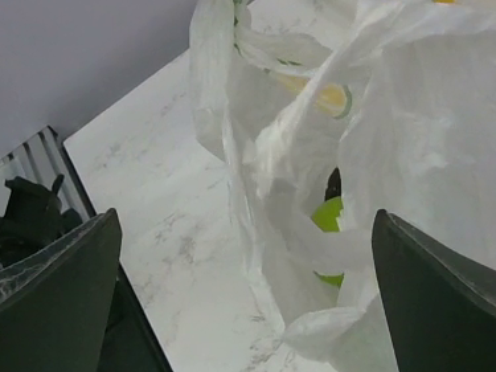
In 3D, how far are the fingertips from the plastic bag near x=270, y=94? Round it. Reply in plain English.
approx 21 cm
